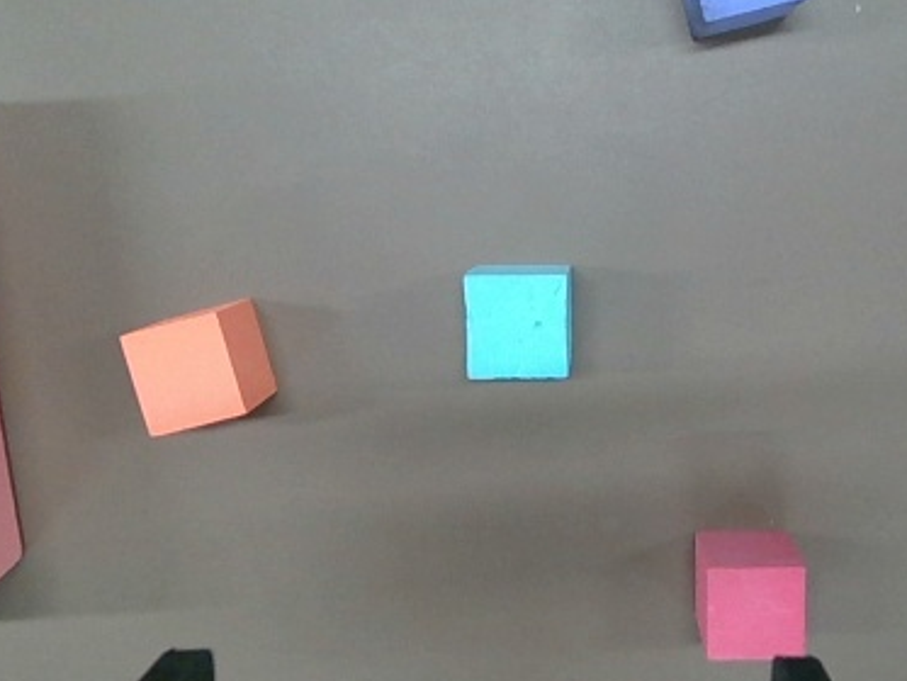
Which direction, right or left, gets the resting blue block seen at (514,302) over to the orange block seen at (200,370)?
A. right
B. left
B
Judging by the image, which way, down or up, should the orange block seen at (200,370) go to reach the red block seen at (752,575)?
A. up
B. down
B
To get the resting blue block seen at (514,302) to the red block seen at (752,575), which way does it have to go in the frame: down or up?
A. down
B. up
A
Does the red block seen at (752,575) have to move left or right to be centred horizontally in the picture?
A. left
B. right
A
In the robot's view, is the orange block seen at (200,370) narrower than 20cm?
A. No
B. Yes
B
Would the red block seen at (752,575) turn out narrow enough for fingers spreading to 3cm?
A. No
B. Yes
A
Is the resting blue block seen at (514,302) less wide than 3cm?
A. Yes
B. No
B
